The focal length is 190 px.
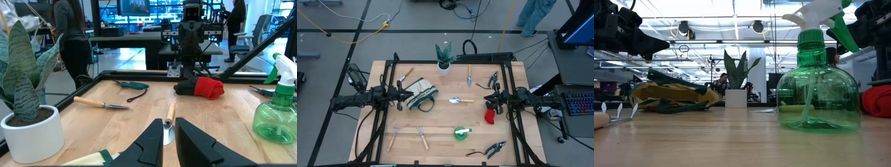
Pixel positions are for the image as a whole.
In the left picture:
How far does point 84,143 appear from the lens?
38.2 centimetres

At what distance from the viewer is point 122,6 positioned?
1014mm

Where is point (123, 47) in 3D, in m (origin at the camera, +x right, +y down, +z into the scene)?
(-0.156, -0.216, 1.149)

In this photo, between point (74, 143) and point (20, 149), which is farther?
point (74, 143)

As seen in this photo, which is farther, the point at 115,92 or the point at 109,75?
the point at 109,75

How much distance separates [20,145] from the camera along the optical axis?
1.035ft

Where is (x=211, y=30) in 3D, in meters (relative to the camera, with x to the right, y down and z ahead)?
(0.188, -0.157, 0.560)

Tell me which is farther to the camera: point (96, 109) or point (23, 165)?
point (96, 109)

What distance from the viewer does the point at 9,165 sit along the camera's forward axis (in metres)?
0.33

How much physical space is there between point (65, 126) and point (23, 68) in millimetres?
206

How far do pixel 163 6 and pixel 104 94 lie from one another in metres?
3.86

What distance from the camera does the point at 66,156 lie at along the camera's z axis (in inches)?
13.57

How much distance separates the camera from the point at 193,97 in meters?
0.59

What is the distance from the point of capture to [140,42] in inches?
43.95

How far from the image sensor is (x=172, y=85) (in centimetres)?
70.8

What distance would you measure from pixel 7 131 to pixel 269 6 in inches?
209.49

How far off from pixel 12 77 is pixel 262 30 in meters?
3.98
